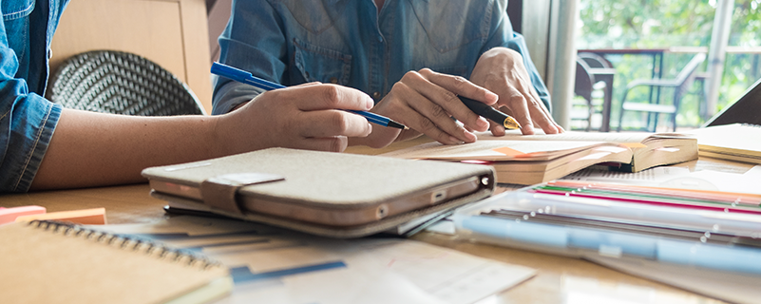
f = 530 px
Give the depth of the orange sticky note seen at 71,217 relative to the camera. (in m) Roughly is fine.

Around 0.39m

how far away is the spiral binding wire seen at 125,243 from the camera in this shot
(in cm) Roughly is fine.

Around 31cm

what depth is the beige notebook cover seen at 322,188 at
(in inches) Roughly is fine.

Around 13in

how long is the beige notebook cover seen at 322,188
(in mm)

Around 229mm

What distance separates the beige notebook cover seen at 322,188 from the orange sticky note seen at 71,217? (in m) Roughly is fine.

Around 0.20m

